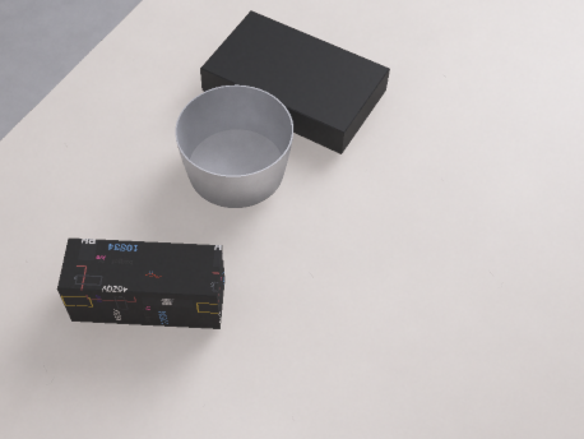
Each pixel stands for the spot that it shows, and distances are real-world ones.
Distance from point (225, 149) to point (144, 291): 6.2in
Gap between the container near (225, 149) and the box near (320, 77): 0.5in
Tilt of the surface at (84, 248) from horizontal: 0 deg
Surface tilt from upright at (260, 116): 7 deg
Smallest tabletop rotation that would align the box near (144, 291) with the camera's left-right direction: 2 deg
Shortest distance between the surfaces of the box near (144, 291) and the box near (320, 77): 5.3in
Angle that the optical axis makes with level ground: 56 deg
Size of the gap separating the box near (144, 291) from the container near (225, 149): 2.1in
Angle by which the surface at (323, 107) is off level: 0 deg
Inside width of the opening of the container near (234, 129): 3.2in
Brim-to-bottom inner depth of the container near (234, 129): 1.7in
